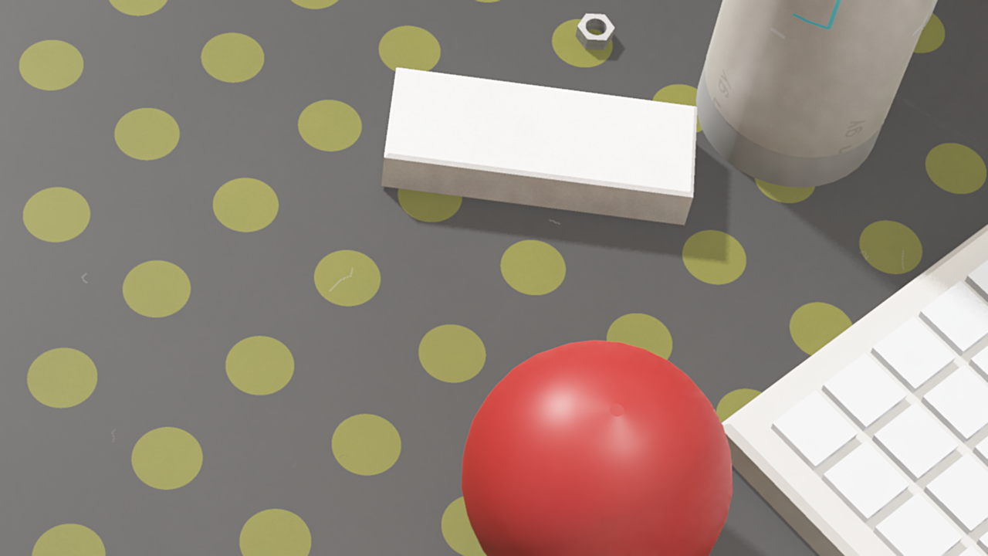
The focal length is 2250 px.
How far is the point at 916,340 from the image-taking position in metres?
0.61

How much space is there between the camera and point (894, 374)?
23.72 inches

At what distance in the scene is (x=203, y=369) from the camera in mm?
599

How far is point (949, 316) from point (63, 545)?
24.3 centimetres

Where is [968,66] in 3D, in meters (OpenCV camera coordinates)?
(0.143, -0.064, 0.682)

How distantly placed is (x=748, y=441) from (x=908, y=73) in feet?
0.49

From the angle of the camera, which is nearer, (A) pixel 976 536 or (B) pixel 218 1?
(A) pixel 976 536

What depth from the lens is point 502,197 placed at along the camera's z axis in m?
0.64

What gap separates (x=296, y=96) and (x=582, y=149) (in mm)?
86

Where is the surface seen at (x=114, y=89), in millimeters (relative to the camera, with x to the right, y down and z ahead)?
(-109, -54, 645)

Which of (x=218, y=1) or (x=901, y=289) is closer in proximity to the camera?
(x=901, y=289)

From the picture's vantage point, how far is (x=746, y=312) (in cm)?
62.6

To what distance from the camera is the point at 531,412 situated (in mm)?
532

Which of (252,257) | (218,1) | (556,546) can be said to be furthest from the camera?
(218,1)

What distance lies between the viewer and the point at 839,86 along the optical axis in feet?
2.00

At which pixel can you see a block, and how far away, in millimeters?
(540, 147), 629 millimeters

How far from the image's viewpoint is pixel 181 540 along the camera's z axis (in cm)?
57.2

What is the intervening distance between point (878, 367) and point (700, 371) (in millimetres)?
48
